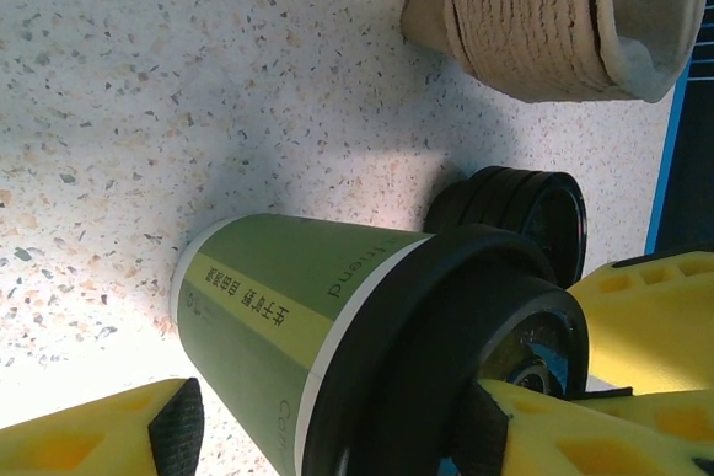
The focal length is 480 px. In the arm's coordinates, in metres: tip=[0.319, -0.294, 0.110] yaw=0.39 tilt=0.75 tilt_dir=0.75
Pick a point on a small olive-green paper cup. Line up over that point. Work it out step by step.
Small olive-green paper cup: pixel (272, 315)
Where the gripper would land: (327, 404)
Offset right in the image ≈ 0.007 m, ignoring height (the point only appears left of the landing spot because of the viewpoint)
Offset up in the image ≈ 0.007 m
Image right, in the arm's axes = (cos(yaw), sin(yaw)) = (cos(0.39), sin(0.39)) = (0.925, 0.380)
Image up, in the arm's axes = (-sin(yaw), cos(yaw)) = (-0.380, 0.925)
Move = offset right × image right + offset up × image up = 0.007 × (0.925, 0.380) + 0.007 × (-0.380, 0.925) = (0.004, 0.009) m
Target = tip + move = (0.319, -0.294) + (0.004, 0.009) = (0.323, -0.285) m
Distance to move = √(0.004² + 0.009²) = 0.010 m
Lined up before the move (within 0.02 m)? 0.010 < 0.02, so yes
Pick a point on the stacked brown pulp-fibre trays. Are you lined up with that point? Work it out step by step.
Stacked brown pulp-fibre trays: pixel (530, 7)
Where the gripper would land: (327, 404)
Offset right in the image ≈ 0.109 m
Offset up in the image ≈ 0.090 m
Image right, in the arm's axes = (cos(yaw), sin(yaw)) = (cos(0.39), sin(0.39)) = (0.925, 0.380)
Image up, in the arm's axes = (-sin(yaw), cos(yaw)) = (-0.380, 0.925)
Move = offset right × image right + offset up × image up = 0.109 × (0.925, 0.380) + 0.090 × (-0.380, 0.925) = (0.067, 0.125) m
Target = tip + move = (0.319, -0.294) + (0.067, 0.125) = (0.386, -0.169) m
Distance to move = √(0.067² + 0.125²) = 0.142 m
Lined up (within 0.02 m)? 0.142 ≥ 0.02, so no
